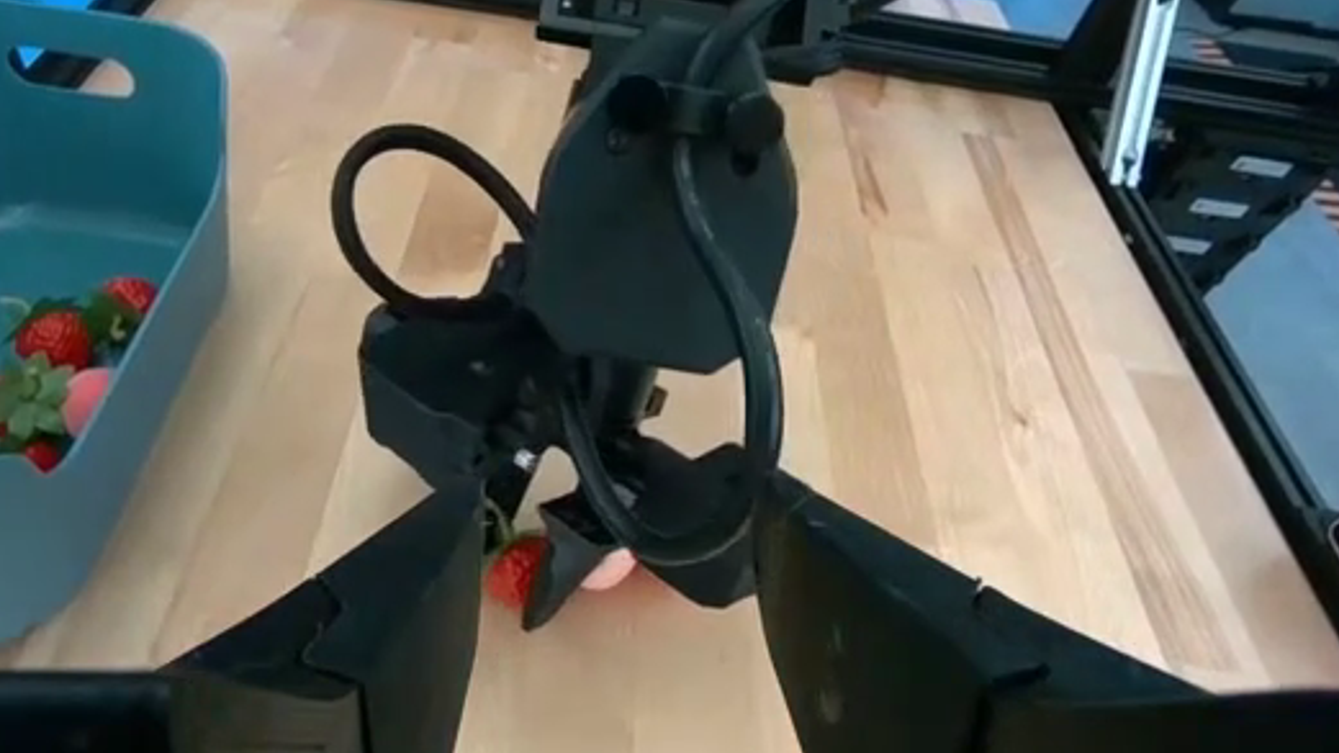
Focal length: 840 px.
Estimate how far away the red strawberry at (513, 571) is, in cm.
32.5
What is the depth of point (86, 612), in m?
0.33
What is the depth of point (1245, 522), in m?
0.42
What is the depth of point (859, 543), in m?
0.08
